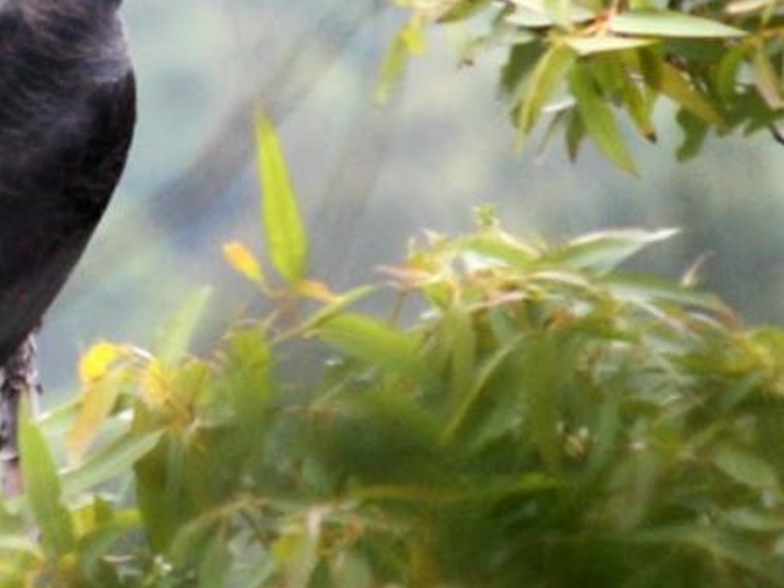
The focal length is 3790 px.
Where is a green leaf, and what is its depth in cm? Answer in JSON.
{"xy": [279, 207], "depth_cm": 271.5}
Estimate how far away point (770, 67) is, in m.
3.077
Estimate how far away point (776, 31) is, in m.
3.083
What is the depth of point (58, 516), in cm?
269.1
